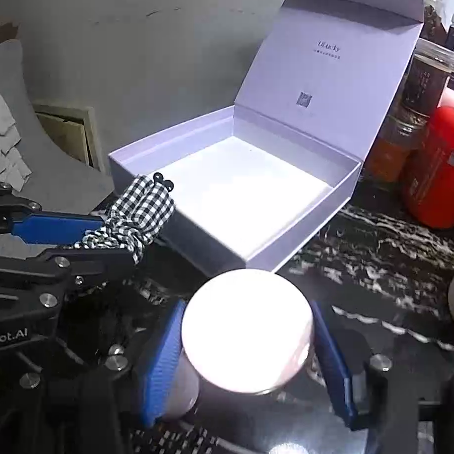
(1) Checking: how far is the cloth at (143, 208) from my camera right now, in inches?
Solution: 7.0 in
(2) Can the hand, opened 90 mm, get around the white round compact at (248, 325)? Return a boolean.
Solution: true
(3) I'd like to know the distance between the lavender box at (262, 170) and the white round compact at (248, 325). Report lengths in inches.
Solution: 13.3 in
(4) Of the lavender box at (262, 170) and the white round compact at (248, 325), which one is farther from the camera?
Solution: the lavender box
